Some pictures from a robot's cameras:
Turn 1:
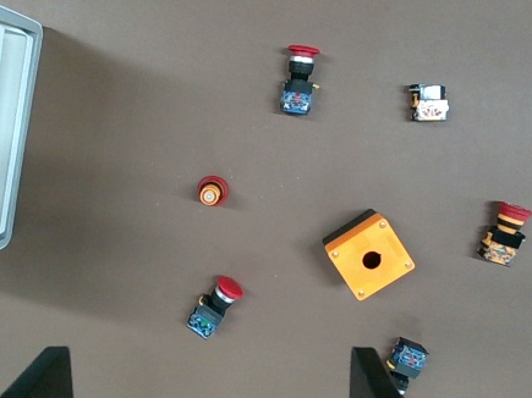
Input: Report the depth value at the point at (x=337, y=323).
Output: Around 62.7 cm
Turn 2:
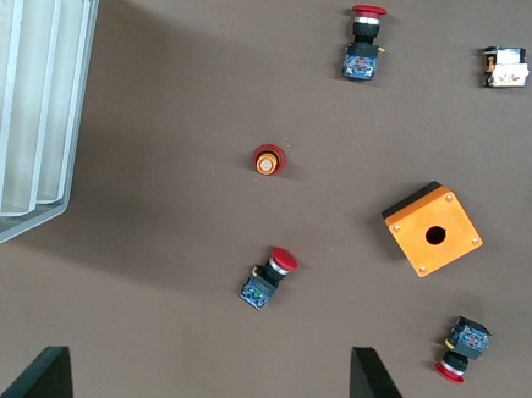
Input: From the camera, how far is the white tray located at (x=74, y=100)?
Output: Around 56.7 cm
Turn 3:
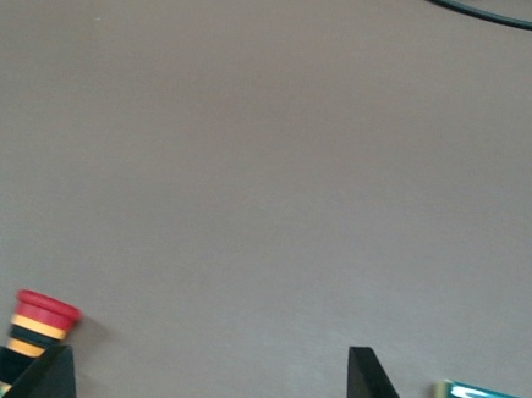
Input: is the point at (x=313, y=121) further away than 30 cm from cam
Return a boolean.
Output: True
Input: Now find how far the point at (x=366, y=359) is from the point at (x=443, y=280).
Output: Around 19.7 cm
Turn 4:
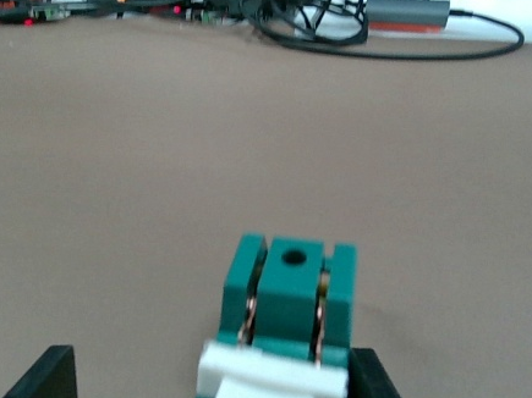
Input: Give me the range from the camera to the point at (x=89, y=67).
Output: Around 45.6 cm
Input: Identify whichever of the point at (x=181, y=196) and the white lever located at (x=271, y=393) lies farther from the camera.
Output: The point at (x=181, y=196)
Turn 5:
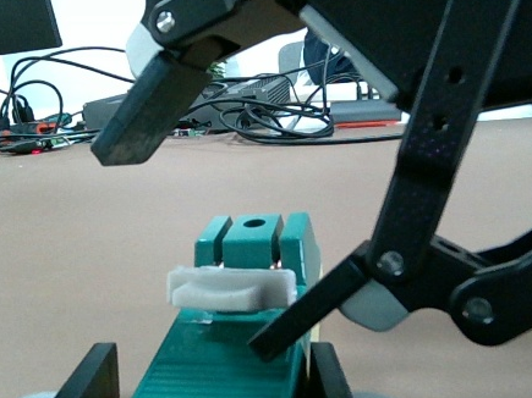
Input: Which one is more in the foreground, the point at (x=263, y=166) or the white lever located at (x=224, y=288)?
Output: The white lever located at (x=224, y=288)
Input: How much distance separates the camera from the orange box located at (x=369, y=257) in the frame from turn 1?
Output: Around 55.8 cm
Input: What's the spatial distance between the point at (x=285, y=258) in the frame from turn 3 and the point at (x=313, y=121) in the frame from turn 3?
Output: Around 11.4 cm
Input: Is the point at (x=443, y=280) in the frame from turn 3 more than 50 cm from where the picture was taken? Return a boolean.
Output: False
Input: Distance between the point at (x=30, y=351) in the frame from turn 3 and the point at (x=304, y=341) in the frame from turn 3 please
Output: Around 15.9 cm
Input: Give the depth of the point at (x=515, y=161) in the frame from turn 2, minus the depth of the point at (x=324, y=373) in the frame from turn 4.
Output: 43.7 cm
